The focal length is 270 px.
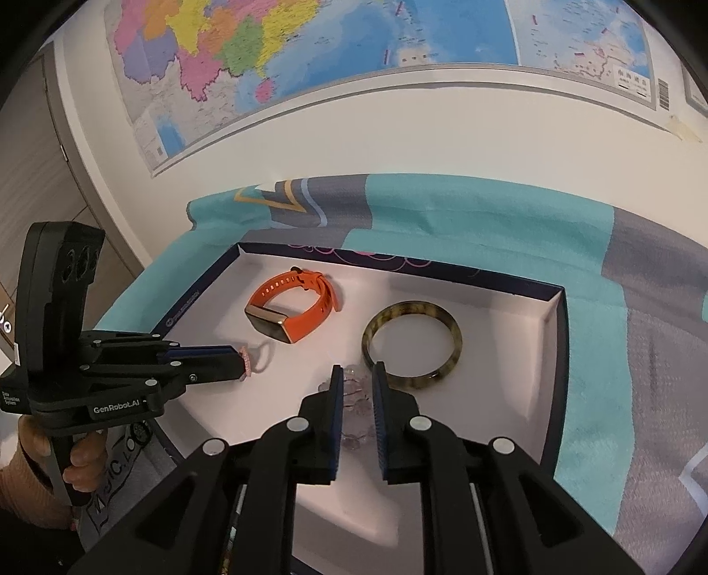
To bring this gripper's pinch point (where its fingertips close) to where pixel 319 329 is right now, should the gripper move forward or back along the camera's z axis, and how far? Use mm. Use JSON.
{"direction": "forward", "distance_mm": 64}

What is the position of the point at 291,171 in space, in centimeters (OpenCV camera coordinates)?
(-8.5, -18.0, 32.4)

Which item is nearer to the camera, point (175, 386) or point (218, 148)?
point (175, 386)

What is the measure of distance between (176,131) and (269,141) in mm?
259

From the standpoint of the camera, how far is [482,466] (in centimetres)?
6.1

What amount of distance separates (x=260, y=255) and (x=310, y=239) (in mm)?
54

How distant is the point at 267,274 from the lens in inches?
10.10

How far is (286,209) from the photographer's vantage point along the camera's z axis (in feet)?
1.157

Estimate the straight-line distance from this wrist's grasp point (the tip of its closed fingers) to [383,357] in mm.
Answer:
40

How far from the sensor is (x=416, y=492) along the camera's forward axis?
10.7 centimetres

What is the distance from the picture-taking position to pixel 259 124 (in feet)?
0.932

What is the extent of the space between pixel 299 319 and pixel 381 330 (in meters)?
0.055

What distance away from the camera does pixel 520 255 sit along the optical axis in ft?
0.633

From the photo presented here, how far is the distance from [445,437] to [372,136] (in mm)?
274

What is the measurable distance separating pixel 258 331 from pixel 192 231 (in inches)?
15.47

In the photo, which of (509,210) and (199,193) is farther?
(199,193)

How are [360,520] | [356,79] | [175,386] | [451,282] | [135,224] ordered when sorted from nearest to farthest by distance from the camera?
[360,520] → [175,386] → [451,282] → [356,79] → [135,224]

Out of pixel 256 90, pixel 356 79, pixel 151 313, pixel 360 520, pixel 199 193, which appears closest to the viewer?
pixel 360 520

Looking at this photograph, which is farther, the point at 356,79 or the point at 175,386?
the point at 356,79

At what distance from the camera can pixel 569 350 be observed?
10.3 centimetres

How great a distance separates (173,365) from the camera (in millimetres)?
131

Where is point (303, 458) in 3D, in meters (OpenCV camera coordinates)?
(-0.014, 0.042, 0.065)

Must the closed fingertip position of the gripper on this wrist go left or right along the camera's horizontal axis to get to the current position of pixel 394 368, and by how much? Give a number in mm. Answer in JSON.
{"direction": "right", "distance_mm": 23}

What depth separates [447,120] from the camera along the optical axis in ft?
0.633

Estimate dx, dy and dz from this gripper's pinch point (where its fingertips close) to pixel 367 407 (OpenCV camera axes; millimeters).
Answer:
(6, 20, 14)

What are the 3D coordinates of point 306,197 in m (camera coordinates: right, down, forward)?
(-0.061, -0.135, 0.318)

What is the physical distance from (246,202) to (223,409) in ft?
1.072
